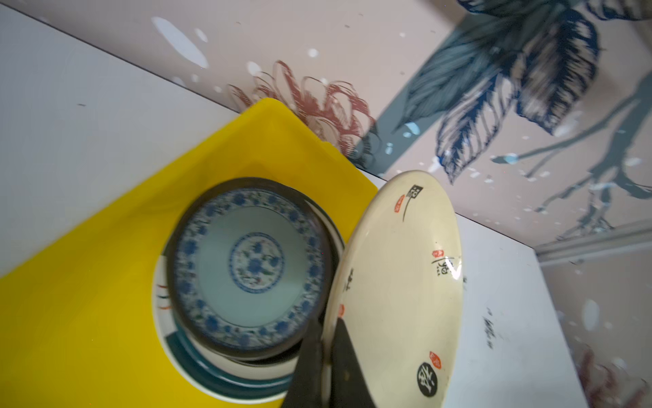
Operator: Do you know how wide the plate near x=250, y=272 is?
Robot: Approx. 14.7 cm.
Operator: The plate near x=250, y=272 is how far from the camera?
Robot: Approx. 21.3 cm.
